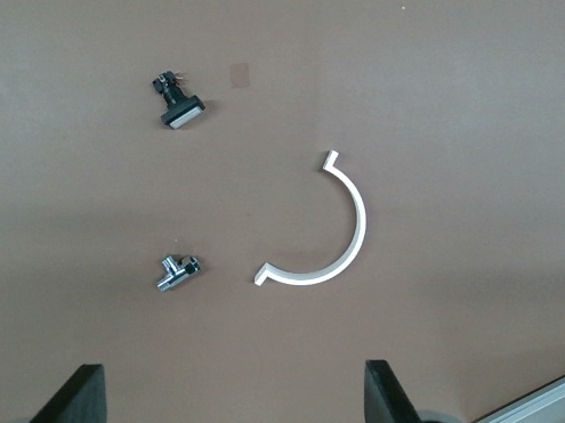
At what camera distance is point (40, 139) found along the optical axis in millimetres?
543

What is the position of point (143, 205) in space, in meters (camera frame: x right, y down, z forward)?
(-0.179, -0.008, 0.561)

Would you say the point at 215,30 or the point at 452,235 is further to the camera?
the point at 452,235

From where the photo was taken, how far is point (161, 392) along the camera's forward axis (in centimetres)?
59.9

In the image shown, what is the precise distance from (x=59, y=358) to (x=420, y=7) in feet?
2.136

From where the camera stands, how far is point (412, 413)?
11.9cm

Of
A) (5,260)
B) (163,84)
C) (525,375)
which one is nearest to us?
(163,84)

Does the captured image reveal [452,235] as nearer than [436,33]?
No

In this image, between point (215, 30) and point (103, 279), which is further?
point (103, 279)

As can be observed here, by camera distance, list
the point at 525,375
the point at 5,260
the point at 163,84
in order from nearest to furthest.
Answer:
the point at 163,84, the point at 5,260, the point at 525,375

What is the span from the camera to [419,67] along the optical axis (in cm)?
55.0

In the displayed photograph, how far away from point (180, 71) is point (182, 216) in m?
0.181

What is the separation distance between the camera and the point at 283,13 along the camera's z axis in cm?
53.4

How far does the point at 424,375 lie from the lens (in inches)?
23.99

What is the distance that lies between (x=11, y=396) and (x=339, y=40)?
2.107ft

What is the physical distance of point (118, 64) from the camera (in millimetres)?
534

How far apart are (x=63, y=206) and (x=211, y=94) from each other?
9.45 inches

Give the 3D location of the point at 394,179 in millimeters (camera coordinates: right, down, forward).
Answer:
(142, -41, 569)

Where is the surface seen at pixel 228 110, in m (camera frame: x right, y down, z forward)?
(-0.067, -0.127, 0.548)

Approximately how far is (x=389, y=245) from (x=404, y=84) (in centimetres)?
20.4

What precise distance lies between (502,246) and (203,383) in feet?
1.435

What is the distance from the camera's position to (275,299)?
1.921 ft

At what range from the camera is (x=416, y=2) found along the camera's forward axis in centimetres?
53.8
